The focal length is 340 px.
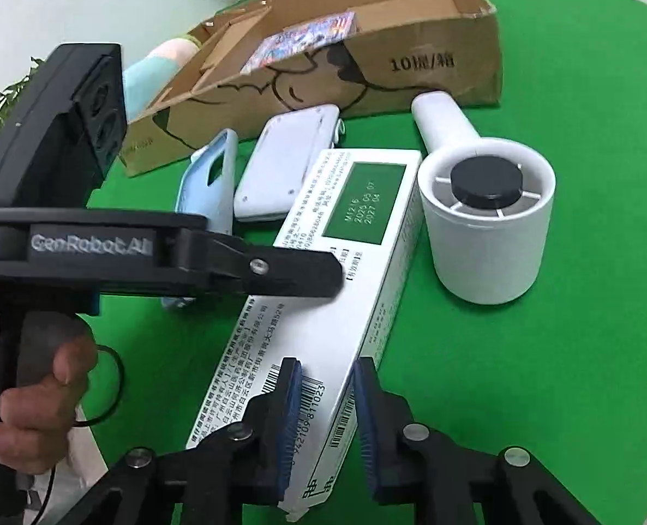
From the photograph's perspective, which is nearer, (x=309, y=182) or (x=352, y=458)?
(x=352, y=458)

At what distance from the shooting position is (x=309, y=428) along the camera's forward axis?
110 millimetres

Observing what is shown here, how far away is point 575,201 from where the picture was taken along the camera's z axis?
15.2 centimetres

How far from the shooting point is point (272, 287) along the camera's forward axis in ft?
0.370

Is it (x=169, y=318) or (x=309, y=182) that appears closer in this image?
(x=309, y=182)

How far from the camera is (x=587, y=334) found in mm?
118

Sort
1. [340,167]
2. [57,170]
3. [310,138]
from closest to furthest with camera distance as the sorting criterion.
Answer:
[57,170]
[340,167]
[310,138]

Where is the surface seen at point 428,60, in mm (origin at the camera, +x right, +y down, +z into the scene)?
(63, -123, 169)

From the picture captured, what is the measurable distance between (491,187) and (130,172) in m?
0.348

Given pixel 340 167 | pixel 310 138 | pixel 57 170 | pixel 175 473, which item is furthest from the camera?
pixel 310 138

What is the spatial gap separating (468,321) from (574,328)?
0.054m

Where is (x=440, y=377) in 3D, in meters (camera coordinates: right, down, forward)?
(0.052, 0.051, 0.136)

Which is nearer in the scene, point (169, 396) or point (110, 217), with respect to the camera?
point (110, 217)

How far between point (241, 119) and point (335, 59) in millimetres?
89

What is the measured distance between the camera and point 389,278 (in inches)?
5.33

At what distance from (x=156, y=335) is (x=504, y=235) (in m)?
0.214

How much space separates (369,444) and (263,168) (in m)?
0.172

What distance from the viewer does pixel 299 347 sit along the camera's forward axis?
0.126 meters

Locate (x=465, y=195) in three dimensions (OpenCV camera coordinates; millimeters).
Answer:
(50, -24, 110)

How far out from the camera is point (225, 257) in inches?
3.84

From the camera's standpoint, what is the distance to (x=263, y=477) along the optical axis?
66mm

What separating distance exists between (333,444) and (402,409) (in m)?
0.041

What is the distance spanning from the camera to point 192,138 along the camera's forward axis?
0.845ft
